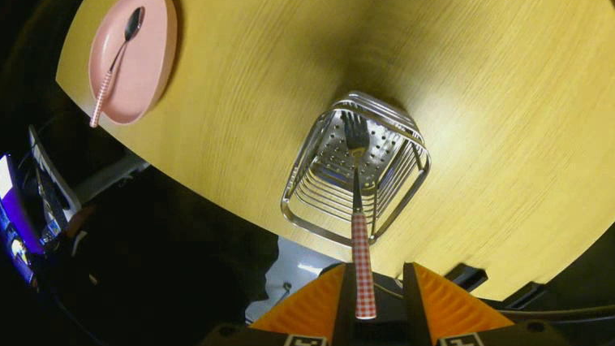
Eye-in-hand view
Camera-to-spot at (517, 181) range?
Answer: About 20.9 cm
Range to the spot at (445, 320)?
Answer: About 7.7 cm
In three-dimensional space, how far apart are the spot at (539, 176) and the spot at (445, 320)?
Answer: About 23.1 cm
I want to know how far the spot at (268, 38) is from the camera.
Answer: About 22.5 cm
what depth is the spot at (539, 176) at
Answer: About 19.8 cm
Quick one: depth of the spot at (308, 183)?
Answer: About 27.7 cm
